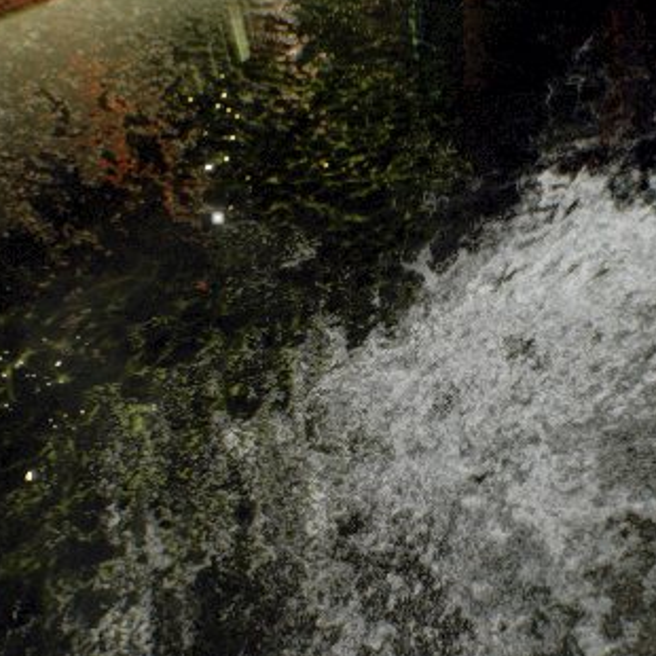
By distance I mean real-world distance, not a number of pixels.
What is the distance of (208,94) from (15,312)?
357 inches

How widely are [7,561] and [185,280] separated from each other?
19.2ft

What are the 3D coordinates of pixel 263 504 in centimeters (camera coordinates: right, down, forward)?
(-73, 216, 822)

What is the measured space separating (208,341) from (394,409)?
3.52m

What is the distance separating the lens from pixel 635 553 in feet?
7.16

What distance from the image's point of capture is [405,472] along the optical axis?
7793 millimetres

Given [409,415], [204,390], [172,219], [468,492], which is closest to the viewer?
[468,492]

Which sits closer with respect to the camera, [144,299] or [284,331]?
[284,331]

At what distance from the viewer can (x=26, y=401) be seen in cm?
1033

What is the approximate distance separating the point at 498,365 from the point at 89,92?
10.4m

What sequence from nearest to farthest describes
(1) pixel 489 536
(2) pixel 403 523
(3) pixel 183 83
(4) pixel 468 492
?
(4) pixel 468 492 → (1) pixel 489 536 → (2) pixel 403 523 → (3) pixel 183 83

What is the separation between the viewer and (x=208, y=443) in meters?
9.33

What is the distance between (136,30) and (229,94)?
3.55 metres

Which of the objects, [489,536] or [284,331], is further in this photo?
[284,331]

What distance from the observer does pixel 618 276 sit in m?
3.57

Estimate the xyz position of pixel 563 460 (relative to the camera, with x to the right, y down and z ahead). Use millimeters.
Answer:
(2489, 1395, 6720)

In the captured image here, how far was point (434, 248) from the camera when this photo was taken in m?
12.2

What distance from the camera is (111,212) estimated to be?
14.3 meters

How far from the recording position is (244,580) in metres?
7.29

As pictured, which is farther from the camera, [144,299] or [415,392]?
[144,299]

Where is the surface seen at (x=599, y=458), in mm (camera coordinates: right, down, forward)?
(2398, 1148, 5581)

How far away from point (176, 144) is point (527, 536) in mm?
13266

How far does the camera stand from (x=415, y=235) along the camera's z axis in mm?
12910
